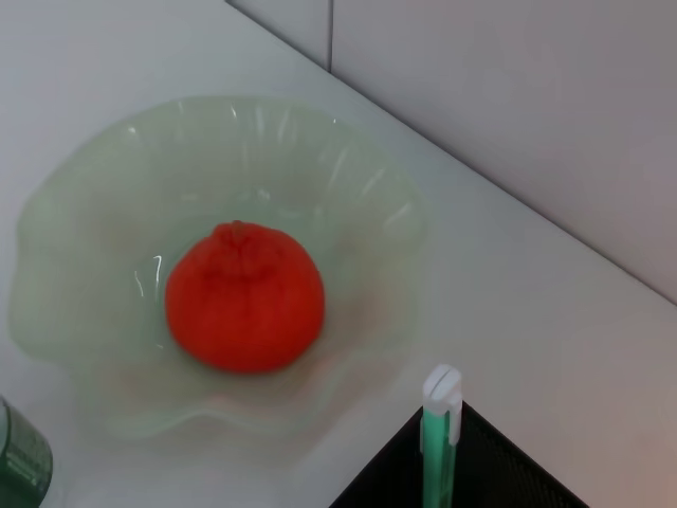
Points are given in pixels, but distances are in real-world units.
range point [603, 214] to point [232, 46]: 30.9 centimetres.
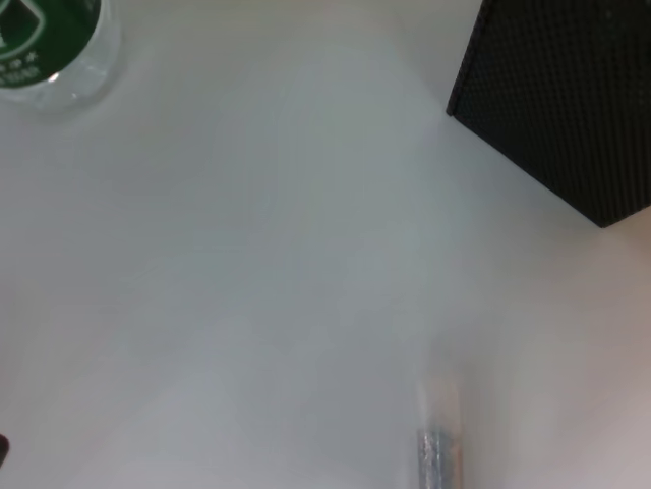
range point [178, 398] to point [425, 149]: 12.5 centimetres.
